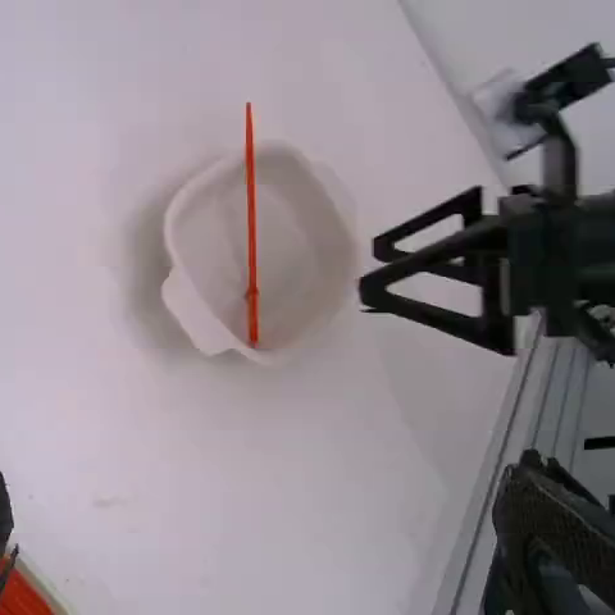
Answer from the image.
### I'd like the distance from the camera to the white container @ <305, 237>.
approximately 46.2 cm

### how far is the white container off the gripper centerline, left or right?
4.9 cm right

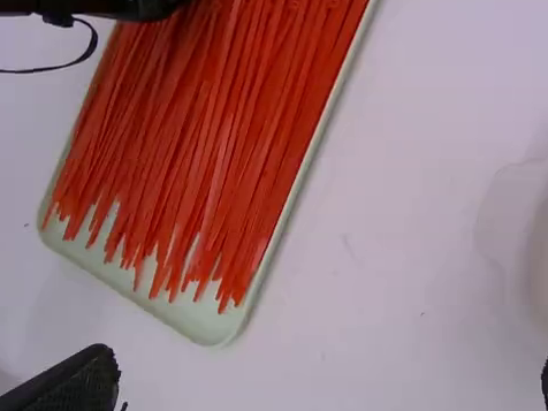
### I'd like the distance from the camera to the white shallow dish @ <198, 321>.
approximately 37.0 cm

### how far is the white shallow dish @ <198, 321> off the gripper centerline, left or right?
10.9 cm left

